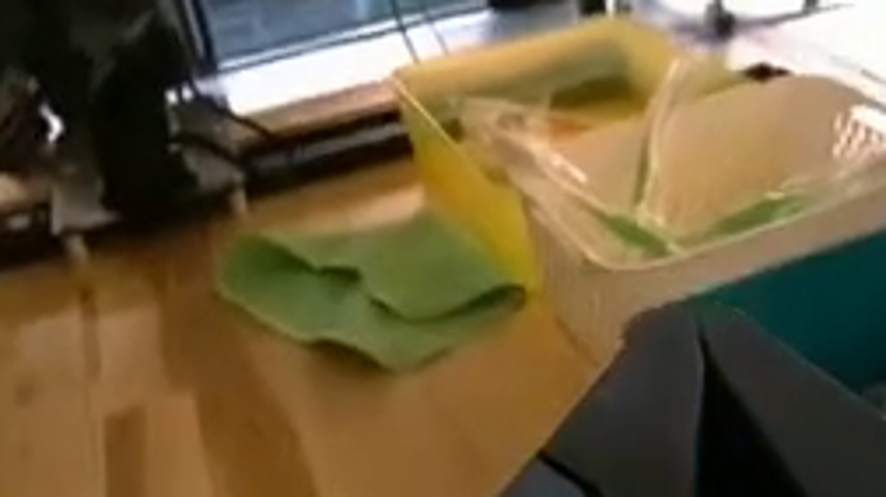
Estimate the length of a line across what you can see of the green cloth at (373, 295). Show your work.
Actual span ≈ 15.3 cm
Edge pixels: (242, 311), (506, 279)
Apparent span = √((506 − 242)² + (311 − 279)²) = 266 px
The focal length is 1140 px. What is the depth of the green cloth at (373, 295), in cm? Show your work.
Distance from the camera = focal length × actual span ÷ apparent span = 1140 × 15.3 ÷ 266 = 65.6 cm
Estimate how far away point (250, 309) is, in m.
0.646
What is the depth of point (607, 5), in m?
3.011
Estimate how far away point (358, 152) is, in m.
0.824
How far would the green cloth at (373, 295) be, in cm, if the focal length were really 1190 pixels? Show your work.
Distance from the camera = focal length × actual span ÷ apparent span = 1190 × 15.3 ÷ 266 = 68.4 cm
